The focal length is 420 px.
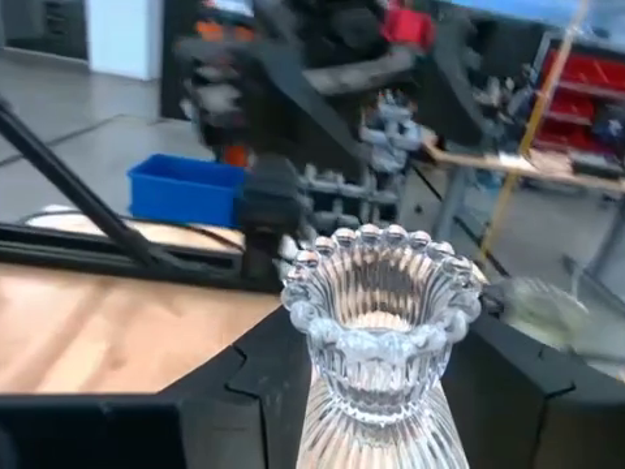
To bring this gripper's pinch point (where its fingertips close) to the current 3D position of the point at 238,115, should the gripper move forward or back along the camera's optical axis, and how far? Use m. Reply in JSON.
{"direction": "forward", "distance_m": 0.111}

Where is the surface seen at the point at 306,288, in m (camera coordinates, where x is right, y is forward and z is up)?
(-0.001, 0.096, -0.012)

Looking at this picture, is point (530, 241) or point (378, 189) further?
point (530, 241)

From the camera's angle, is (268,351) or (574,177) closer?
(268,351)

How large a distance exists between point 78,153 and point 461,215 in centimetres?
310.0

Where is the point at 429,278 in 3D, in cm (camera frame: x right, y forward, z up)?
(2.7, 9.7, -1.0)

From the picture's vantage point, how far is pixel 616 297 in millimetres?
2467

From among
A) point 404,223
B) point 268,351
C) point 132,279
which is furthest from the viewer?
point 404,223

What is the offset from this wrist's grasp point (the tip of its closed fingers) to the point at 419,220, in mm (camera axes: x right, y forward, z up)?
(796, 3015, 122)

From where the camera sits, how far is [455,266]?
0.092 metres

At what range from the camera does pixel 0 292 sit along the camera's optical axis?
0.491m

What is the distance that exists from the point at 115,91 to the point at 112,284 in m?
5.349

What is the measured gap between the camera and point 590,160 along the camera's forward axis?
222.6 cm

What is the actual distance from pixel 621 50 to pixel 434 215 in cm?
311.0

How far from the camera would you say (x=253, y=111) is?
21.1cm

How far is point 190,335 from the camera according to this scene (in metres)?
0.471

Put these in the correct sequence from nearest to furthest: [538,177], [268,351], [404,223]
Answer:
1. [268,351]
2. [538,177]
3. [404,223]

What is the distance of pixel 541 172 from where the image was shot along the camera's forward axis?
6.627 ft

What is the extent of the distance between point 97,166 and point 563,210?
419.3 centimetres

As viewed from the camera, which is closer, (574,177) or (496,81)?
(574,177)

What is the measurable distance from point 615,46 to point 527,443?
5680 millimetres

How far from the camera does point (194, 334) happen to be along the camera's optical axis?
1.555ft

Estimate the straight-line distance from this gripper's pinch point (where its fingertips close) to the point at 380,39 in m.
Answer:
0.182

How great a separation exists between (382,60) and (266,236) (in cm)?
33.1

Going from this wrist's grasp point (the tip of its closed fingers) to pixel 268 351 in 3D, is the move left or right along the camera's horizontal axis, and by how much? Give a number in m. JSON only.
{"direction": "left", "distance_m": 0.022}

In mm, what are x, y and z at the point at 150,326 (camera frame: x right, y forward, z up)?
(-181, 475, -103)

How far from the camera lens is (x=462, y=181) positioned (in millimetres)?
2485
